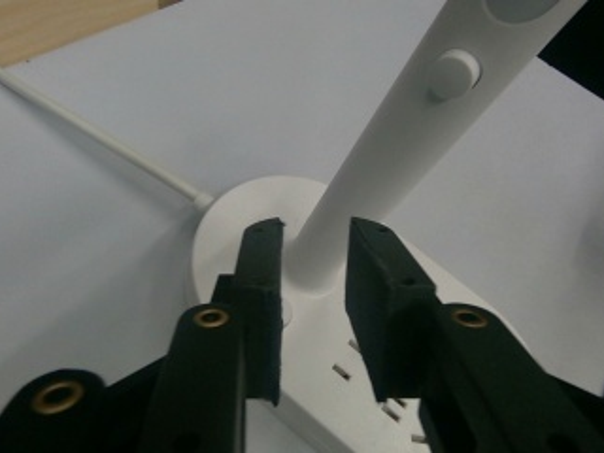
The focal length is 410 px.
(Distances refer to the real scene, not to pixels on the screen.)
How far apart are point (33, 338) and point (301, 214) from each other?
125 mm

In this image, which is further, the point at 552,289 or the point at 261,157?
the point at 552,289

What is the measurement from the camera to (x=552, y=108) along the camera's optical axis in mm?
384

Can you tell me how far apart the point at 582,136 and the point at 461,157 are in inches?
5.91

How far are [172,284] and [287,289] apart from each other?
57mm

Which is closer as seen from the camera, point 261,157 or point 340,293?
point 340,293

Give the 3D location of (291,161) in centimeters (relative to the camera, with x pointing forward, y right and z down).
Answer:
(25.2, -0.7, -4.0)

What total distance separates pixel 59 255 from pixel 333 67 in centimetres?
23.2

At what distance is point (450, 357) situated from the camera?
0.215 ft

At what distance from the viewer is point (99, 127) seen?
0.220 metres

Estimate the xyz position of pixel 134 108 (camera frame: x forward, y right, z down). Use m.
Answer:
(0.234, -0.098, -0.069)

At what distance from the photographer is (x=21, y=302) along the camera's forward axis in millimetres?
164

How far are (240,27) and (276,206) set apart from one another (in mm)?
180

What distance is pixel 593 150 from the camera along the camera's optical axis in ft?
1.211

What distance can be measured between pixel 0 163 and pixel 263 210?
0.131 meters

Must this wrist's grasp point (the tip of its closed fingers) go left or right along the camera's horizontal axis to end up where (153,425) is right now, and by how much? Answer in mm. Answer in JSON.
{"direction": "left", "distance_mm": 21}

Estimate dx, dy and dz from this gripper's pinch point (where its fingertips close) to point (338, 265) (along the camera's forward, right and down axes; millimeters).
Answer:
(47, 11, 7)

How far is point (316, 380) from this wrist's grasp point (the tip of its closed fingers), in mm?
68

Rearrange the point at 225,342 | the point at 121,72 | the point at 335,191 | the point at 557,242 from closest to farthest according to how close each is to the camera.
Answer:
the point at 225,342, the point at 335,191, the point at 121,72, the point at 557,242

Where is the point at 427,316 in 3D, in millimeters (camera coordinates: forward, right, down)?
(77, 23, 16)

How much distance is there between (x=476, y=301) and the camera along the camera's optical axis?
20.3 centimetres

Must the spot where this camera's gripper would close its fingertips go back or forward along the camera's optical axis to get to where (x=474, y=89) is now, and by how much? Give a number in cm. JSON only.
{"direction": "back", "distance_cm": 2.4}

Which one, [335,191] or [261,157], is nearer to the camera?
[335,191]

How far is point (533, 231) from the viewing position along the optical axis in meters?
0.290

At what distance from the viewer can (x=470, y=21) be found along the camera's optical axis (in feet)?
0.268

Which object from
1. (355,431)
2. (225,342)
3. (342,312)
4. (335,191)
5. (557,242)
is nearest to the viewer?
(225,342)

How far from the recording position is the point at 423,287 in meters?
0.077
